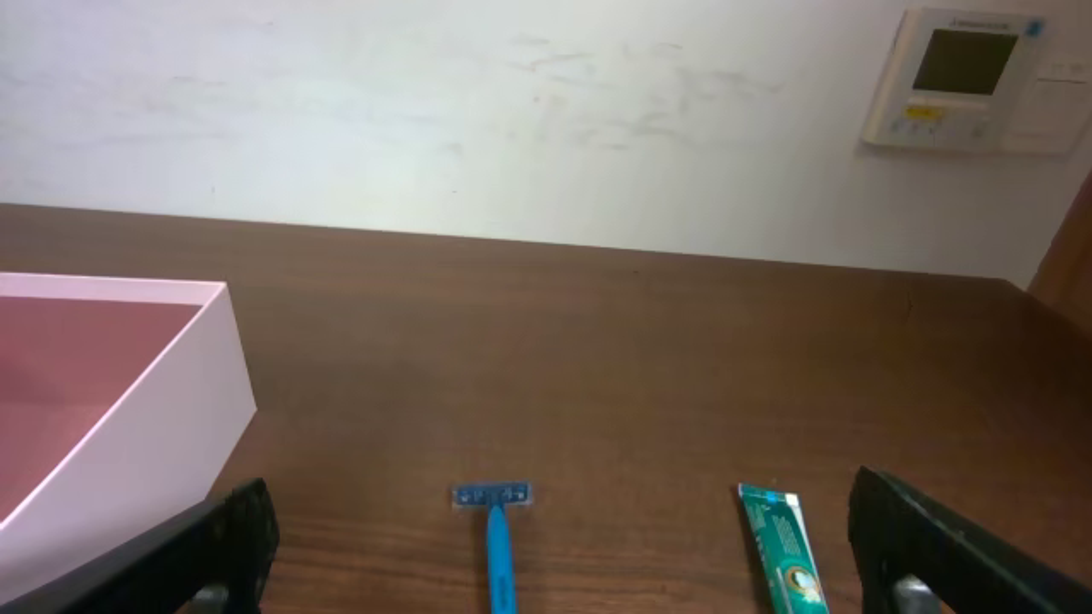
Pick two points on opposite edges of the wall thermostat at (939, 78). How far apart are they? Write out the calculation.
Real span ≈ 13.8 cm
Edges: (884, 74), (1023, 86)
Span in pixels = √((1023 - 884)² + (86 - 74)²) = 140 px
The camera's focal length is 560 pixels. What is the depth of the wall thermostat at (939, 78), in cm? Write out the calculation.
Depth = focal length × real span / span in pixels = 560 × 13.8 / 140 = 55.2 cm
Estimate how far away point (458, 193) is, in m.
0.61
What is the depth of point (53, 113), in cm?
56.6
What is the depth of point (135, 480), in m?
0.23
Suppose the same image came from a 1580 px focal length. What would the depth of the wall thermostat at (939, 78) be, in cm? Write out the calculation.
Depth = focal length × real span / span in pixels = 1580 × 13.8 / 140 = 155.7 cm
